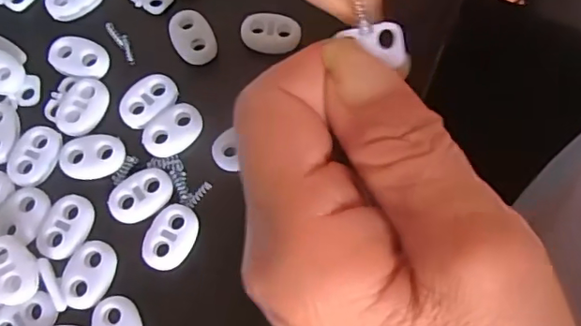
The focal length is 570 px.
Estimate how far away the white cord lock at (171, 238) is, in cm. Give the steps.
Edge pixels: (186, 206), (155, 269)
Physical span ≈ 2.4 cm
Span in pixels = √((186 − 155)² + (269 − 206)²) = 70 px
Distance = focal length × physical span / span in pixels = 570 × 2.4 / 70 = 19.5 cm
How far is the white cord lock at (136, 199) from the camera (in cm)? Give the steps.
Edge pixels: (111, 214), (169, 177)
Physical span ≈ 2.4 cm
Span in pixels = √((169 − 111)² + (214 − 177)²) = 69 px
Distance = focal length × physical span / span in pixels = 570 × 2.4 / 69 = 19.8 cm
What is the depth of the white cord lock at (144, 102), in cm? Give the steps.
Edge pixels: (122, 120), (172, 80)
Physical span ≈ 2.3 cm
Span in pixels = √((172 − 122)² + (120 − 80)²) = 64 px
Distance = focal length × physical span / span in pixels = 570 × 2.3 / 64 = 20.5 cm
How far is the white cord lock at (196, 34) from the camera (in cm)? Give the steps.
Edge pixels: (179, 11), (206, 63)
Physical span ≈ 2.2 cm
Span in pixels = √((206 − 179)² + (63 − 11)²) = 59 px
Distance = focal length × physical span / span in pixels = 570 × 2.2 / 59 = 21.3 cm
